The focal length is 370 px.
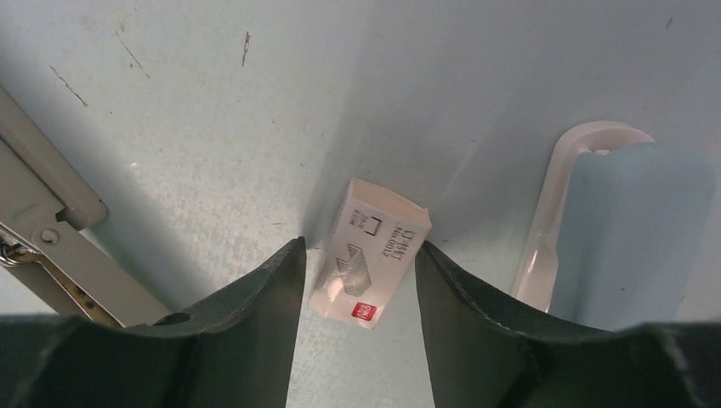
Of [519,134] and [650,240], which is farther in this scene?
[519,134]

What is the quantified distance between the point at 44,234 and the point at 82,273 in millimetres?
19

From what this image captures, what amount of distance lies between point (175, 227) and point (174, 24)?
0.080 metres

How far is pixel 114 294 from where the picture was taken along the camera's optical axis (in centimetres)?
14.7

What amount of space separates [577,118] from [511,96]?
24 millimetres

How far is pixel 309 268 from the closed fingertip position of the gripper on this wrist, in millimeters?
27

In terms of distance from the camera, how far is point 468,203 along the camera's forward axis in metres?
0.139

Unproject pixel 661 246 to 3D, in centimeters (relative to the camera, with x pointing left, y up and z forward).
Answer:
(-7.9, -1.1, 9.6)

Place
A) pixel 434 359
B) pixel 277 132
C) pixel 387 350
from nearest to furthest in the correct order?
pixel 434 359 → pixel 277 132 → pixel 387 350

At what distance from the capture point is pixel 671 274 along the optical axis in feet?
0.321

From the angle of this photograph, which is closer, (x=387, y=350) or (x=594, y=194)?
(x=594, y=194)

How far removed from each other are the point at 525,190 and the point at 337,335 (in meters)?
0.110

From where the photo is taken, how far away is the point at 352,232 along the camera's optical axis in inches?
5.04

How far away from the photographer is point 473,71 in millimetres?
115

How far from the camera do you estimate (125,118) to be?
0.432ft

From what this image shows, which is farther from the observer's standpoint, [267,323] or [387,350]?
[387,350]

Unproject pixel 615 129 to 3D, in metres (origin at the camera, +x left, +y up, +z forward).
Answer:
(-0.079, 0.023, 0.114)

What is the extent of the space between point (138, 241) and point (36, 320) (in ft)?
0.473

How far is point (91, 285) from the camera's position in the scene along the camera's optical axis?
14.0 cm

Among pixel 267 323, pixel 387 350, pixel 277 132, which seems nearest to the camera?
pixel 267 323

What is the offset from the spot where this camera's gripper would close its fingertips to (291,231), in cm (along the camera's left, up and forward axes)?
(2.8, 0.6, 0.2)

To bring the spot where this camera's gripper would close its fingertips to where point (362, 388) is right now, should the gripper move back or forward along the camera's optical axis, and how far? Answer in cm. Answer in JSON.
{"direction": "forward", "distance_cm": 5.1}

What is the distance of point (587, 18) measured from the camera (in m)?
0.105

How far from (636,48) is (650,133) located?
29mm

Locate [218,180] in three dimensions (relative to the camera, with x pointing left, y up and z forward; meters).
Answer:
(0.056, 0.009, 0.142)

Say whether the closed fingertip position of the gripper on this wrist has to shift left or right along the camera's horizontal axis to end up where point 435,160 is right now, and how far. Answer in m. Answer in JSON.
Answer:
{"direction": "right", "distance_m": 0.027}

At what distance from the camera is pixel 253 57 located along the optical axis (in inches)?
4.64
